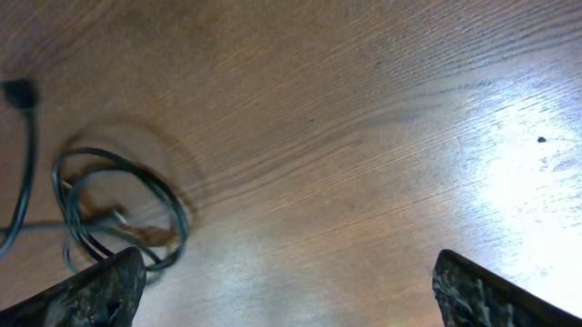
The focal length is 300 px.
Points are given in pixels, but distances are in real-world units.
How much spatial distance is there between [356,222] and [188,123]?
17.3 centimetres

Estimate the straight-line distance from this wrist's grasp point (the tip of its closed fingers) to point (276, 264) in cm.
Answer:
22.9

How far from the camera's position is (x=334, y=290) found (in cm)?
31.9

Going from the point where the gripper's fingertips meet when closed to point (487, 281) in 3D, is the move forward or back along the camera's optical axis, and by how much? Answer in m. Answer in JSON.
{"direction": "back", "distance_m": 0.023}

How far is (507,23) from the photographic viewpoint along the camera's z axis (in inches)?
7.35

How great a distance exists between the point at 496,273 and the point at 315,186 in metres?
0.198

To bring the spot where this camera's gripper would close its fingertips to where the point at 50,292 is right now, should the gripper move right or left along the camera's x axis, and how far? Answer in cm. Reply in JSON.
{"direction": "left", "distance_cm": 5.3}

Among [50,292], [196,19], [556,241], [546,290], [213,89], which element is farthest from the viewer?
[546,290]

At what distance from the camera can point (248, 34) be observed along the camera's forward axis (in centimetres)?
20.9

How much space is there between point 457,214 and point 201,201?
9.19 inches

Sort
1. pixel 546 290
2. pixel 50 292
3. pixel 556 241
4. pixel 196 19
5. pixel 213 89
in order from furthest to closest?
pixel 546 290 > pixel 556 241 > pixel 213 89 > pixel 196 19 > pixel 50 292

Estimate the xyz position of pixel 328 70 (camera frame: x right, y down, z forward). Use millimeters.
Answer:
(29, -67, 214)

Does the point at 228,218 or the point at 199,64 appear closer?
the point at 199,64

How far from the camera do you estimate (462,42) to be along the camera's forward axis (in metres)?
0.195

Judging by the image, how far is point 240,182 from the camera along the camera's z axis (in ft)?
0.879

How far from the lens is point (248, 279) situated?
0.328 metres

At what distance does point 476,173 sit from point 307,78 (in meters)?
0.156

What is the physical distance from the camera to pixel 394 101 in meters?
0.218

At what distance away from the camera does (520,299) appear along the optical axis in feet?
0.208

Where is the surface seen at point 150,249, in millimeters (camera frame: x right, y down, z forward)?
(-152, 96, 325)

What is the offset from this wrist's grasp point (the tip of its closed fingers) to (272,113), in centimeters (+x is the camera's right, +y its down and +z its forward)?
(-1.3, -7.4, 13.9)

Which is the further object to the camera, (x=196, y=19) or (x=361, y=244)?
(x=361, y=244)

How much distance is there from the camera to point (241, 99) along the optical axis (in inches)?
9.12

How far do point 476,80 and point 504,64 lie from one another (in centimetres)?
1.8

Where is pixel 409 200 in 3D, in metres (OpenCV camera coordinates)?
(0.105, 0.033, 0.256)

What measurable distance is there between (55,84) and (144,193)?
11.8 centimetres
